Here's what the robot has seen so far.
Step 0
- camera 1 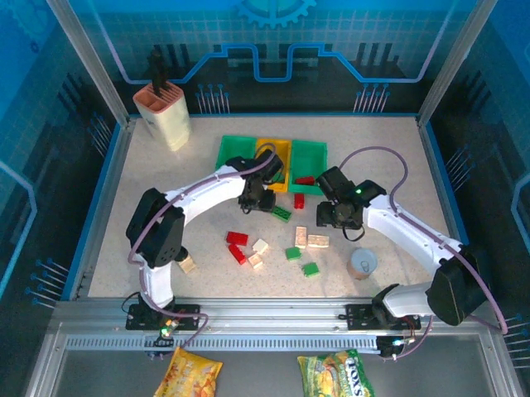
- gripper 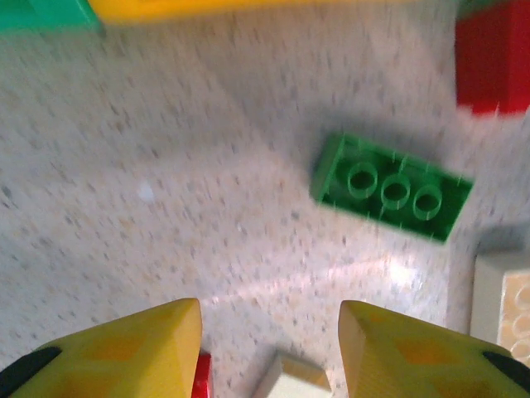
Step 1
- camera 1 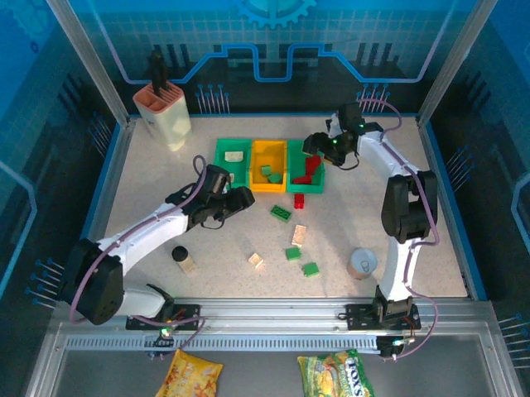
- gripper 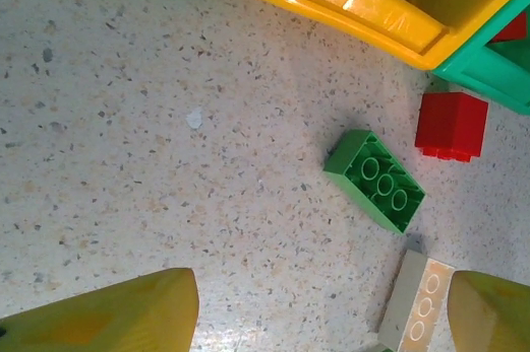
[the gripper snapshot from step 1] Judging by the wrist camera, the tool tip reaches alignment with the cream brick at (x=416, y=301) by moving down.
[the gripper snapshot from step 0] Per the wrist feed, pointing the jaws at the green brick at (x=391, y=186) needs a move up.
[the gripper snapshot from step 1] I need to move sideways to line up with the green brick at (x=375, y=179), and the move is 31 mm to the right.
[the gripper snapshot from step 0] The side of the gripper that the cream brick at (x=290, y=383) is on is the right.
